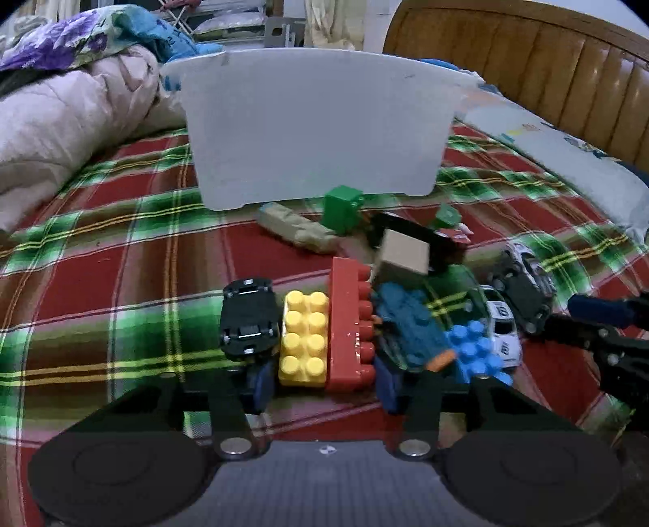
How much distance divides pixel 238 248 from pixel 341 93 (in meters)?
0.145

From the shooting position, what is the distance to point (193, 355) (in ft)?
0.503

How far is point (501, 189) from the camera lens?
34.6 centimetres

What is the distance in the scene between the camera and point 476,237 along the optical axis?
24.9cm

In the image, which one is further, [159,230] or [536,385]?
[159,230]

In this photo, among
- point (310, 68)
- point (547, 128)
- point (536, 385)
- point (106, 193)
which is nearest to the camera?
point (536, 385)

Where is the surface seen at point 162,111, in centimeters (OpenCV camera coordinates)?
(-29.8, -32.5, 42.7)

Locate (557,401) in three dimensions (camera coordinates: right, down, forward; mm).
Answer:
(156, 75, 146)

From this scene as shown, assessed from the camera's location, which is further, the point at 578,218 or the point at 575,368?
the point at 578,218

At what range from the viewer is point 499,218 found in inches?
11.10

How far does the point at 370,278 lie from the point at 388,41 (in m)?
1.765

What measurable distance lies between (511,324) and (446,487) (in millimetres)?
159

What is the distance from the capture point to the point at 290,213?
0.220 m

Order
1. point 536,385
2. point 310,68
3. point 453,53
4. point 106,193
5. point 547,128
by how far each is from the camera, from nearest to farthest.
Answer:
point 536,385
point 310,68
point 106,193
point 547,128
point 453,53

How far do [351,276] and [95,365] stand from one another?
6.38 inches

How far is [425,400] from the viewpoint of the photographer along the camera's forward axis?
8.3 centimetres

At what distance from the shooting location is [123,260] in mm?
200

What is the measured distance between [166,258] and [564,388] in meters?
0.304

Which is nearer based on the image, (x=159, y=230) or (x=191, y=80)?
(x=191, y=80)

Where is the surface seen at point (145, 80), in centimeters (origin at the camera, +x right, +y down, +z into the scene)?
(-31.3, -36.5, 36.5)

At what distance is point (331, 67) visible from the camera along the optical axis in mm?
179

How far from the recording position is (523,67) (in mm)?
650

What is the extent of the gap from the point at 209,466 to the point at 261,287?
117mm
